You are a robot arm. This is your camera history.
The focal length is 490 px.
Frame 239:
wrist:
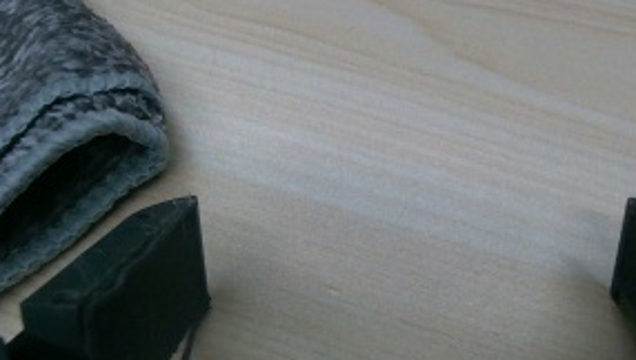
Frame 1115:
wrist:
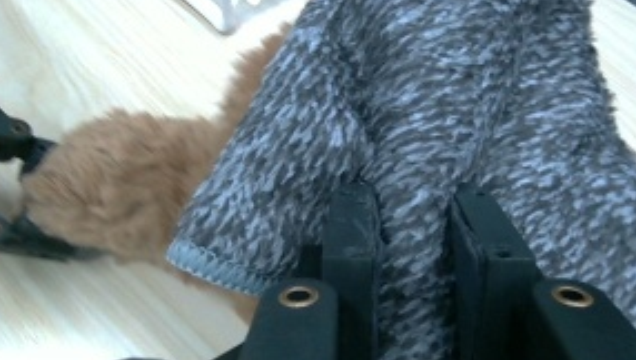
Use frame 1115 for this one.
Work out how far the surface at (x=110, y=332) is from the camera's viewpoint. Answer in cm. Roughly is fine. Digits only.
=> 21
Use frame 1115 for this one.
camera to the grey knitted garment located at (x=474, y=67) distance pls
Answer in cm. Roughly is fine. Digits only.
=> 11
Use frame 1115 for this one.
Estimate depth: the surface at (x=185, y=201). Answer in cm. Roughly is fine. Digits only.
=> 18
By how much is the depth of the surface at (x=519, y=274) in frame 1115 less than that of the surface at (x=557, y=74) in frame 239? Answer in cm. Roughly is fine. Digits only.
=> 5
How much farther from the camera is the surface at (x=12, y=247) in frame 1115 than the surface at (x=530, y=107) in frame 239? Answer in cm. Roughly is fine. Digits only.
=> 7
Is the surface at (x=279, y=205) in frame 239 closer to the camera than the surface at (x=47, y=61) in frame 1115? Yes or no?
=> Yes
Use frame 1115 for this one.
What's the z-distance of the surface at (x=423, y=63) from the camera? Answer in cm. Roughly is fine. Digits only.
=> 11
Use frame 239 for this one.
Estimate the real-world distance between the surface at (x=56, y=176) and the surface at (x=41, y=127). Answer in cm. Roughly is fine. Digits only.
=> 2
